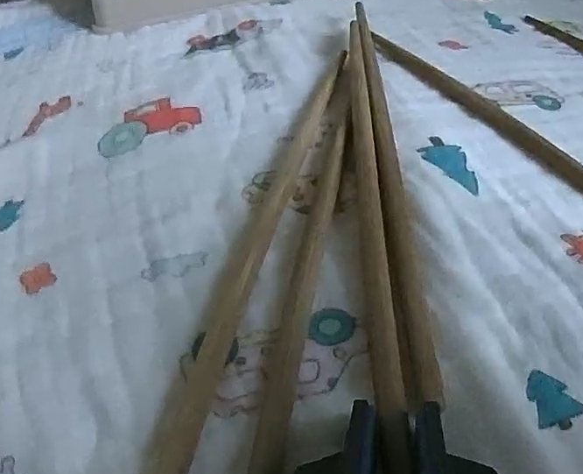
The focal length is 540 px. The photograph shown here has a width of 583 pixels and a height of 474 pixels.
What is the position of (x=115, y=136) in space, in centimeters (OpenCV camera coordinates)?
(-7.6, -4.3, 22.0)

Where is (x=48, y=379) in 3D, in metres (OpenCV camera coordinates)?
(-0.071, 0.038, 0.140)

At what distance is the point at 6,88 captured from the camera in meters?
0.271

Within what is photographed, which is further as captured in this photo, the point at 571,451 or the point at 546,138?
the point at 546,138

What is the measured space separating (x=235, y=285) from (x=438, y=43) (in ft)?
0.614

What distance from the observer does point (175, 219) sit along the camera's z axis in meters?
0.181

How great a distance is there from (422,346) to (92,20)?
30.8 centimetres

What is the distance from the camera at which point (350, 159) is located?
0.195 metres

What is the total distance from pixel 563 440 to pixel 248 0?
11.96 inches

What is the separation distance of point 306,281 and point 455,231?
5.1 centimetres

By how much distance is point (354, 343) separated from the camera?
14.1 cm

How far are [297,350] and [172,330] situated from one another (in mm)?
37

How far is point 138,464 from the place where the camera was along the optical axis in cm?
12.1

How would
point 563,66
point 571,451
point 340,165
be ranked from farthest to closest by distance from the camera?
point 563,66 → point 340,165 → point 571,451

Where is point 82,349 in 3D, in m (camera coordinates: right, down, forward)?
(-0.061, 0.031, 0.146)

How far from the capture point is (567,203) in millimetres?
175

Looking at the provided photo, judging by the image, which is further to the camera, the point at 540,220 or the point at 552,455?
the point at 540,220

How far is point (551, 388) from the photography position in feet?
0.409

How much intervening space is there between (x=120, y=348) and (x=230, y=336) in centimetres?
3.3

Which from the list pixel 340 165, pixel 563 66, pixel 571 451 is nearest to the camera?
pixel 571 451

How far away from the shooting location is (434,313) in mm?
145

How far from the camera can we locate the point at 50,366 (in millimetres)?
143

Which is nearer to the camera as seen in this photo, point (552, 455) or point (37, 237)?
point (552, 455)
